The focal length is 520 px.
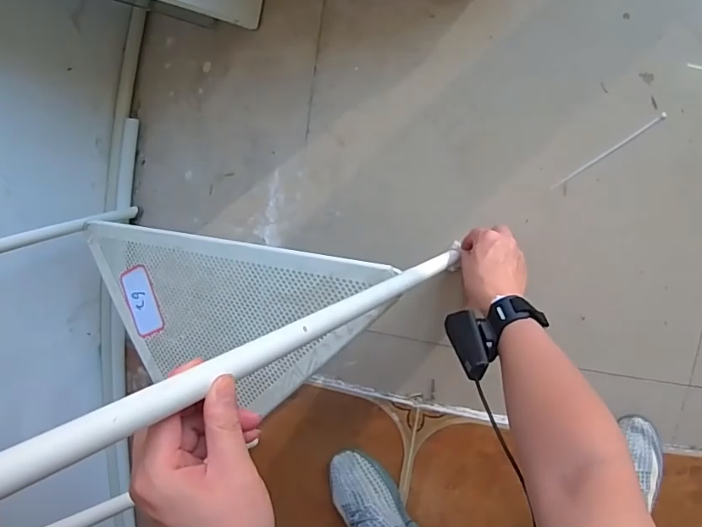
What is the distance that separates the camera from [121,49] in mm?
826

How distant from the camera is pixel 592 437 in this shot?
342 millimetres

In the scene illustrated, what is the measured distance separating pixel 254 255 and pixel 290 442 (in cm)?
34.2

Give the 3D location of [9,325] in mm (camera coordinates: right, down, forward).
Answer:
(-603, 106, 771)

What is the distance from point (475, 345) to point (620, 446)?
0.207 metres

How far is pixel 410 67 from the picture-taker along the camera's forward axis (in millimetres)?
688

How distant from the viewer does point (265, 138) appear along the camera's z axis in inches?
30.63

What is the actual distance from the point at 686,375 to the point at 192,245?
69.3cm

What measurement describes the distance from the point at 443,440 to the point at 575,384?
35.5cm

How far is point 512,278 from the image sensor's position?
560mm

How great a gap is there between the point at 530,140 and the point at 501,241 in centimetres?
16.0

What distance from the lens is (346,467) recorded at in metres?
0.730

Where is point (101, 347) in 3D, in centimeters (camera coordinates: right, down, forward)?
(-47.3, 15.7, 90.0)

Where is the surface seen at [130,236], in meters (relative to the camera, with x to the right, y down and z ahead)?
(-0.314, -0.039, 0.694)

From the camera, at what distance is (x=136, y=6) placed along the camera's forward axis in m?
0.816

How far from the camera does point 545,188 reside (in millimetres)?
647

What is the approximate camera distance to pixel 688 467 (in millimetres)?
592

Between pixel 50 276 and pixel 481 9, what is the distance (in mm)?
807
